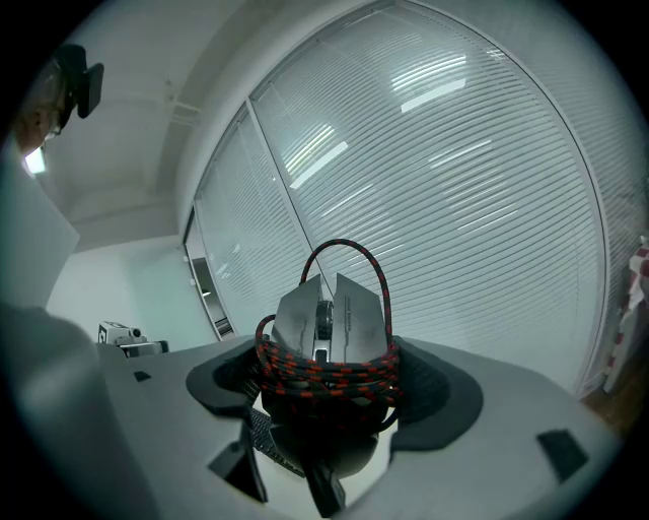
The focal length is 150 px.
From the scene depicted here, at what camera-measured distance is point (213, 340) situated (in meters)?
1.645

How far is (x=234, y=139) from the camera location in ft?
2.786

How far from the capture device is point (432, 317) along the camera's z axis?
46.8 centimetres

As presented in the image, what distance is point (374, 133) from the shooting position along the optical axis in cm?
46.1

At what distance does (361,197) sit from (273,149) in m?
0.558

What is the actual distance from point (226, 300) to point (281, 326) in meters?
1.457

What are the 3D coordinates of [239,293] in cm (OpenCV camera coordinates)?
(-64.9, 26.0, 106.0)

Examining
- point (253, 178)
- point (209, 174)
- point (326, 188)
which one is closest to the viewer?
point (326, 188)

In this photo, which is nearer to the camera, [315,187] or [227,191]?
[315,187]

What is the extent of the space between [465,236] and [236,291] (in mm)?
1378

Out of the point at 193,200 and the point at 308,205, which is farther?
the point at 193,200

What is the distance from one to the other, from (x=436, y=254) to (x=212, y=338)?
2.491 m

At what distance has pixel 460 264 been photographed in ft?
1.325

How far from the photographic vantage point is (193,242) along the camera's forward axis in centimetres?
180.5

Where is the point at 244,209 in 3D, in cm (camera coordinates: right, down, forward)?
(-50.2, -30.6, 86.8)

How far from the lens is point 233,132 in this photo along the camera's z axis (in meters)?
0.849

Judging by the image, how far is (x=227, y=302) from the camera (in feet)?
3.990
